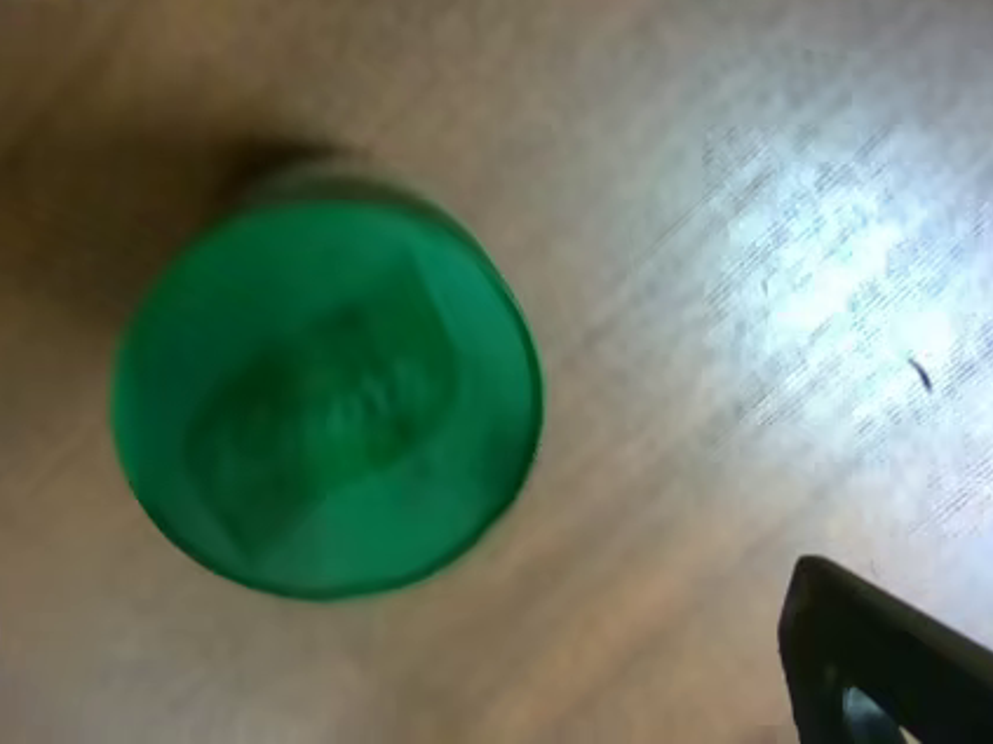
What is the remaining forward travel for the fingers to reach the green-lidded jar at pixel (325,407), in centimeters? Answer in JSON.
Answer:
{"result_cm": 2.7}
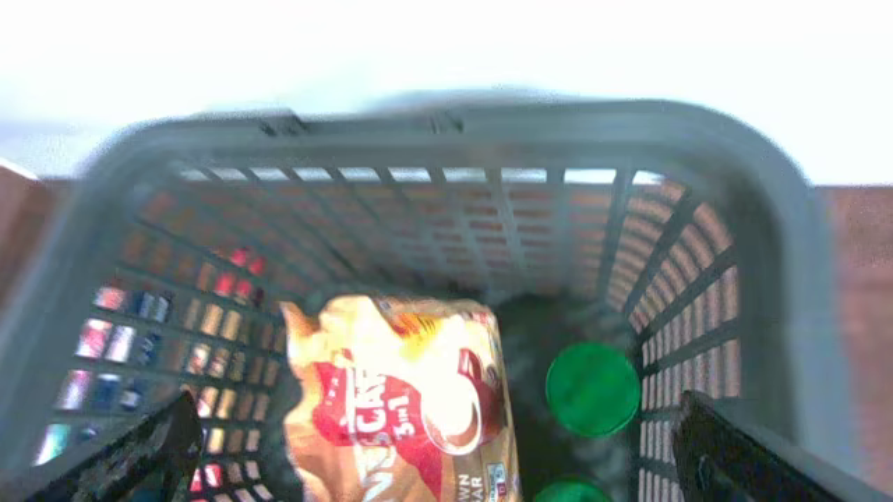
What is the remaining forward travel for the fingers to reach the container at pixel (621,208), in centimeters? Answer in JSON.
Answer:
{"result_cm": 19.3}
